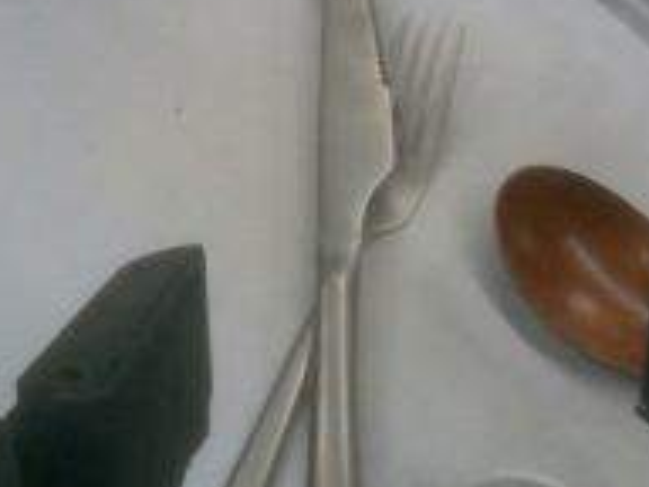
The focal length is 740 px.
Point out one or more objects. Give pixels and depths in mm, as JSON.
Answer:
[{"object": "steel table knife", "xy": [349, 157], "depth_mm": 199}]

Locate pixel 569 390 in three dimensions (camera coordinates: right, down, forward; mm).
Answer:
(63, 38, 185)

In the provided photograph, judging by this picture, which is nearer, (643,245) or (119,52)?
(643,245)

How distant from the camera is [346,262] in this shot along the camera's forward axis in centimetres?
18.8

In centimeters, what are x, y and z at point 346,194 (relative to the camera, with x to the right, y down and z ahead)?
(0.6, -1.3, 19.5)

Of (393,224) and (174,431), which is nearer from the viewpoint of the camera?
(174,431)

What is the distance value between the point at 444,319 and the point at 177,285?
117mm

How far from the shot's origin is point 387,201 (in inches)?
8.13

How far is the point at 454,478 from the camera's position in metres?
0.18

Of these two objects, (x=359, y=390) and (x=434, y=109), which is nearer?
(x=359, y=390)

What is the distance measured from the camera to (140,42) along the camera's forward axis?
240mm

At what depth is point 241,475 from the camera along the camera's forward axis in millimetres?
178

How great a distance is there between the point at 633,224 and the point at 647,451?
57 mm

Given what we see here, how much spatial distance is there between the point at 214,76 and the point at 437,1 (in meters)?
0.08

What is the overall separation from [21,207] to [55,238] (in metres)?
0.01

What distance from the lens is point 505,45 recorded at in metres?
0.23

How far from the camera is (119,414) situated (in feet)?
0.23

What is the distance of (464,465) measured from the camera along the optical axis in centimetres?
17.9
